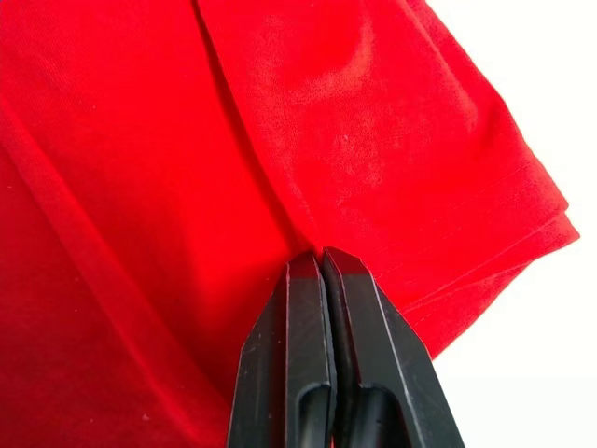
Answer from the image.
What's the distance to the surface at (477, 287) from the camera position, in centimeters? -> 10.6
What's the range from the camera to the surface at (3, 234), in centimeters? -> 8.6
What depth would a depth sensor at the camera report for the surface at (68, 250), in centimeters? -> 8.8
